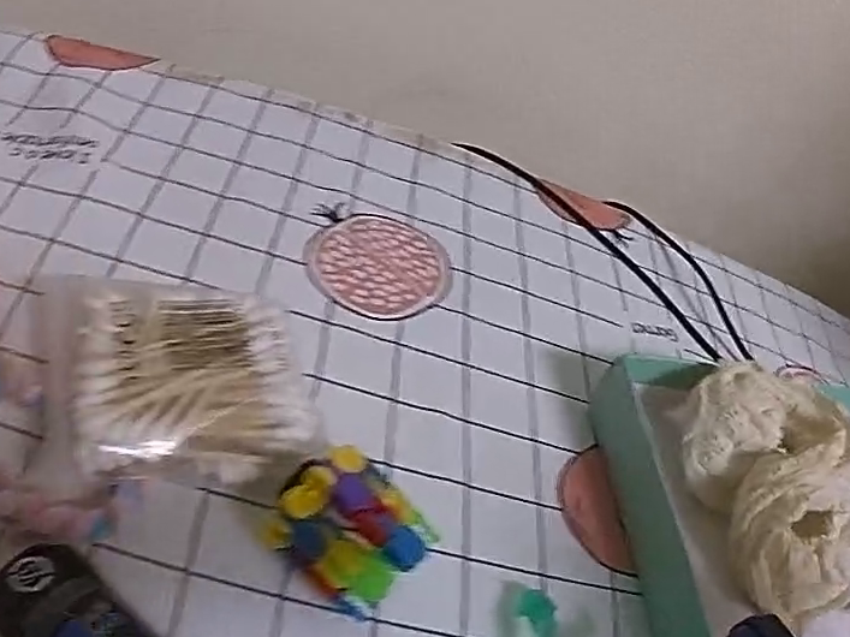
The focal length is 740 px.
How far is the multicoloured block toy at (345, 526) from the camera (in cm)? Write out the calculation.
True size ≈ 4.0 cm
Edge pixels: (291, 476), (398, 574)
Apparent size = √((398 − 291)² + (574 − 476)²) = 145 px
Depth = focal length × true size / apparent size = 740 × 4.0 / 145 = 20.4 cm
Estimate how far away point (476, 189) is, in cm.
37.8
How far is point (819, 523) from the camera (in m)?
0.269
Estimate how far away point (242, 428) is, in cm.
21.2
